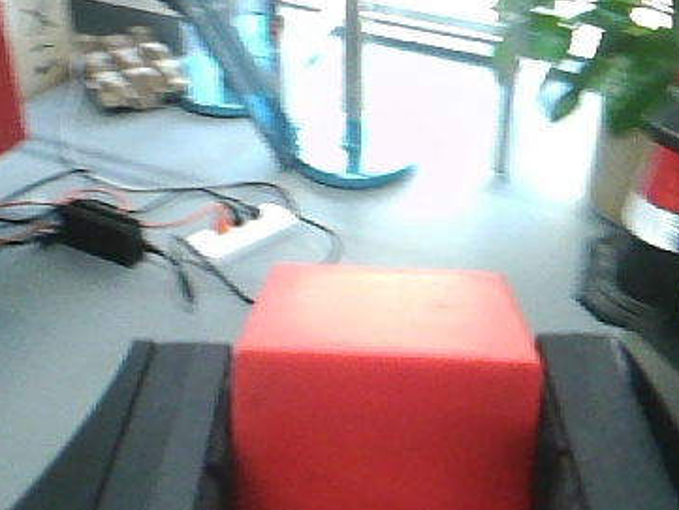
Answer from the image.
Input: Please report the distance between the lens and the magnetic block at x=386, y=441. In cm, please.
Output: 9.7 cm
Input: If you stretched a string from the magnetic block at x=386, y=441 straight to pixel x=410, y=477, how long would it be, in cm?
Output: 0.5 cm
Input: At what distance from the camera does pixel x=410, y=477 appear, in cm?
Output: 9.8 cm
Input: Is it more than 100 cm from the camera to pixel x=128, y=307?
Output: yes
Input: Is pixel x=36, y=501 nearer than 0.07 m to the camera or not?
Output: no
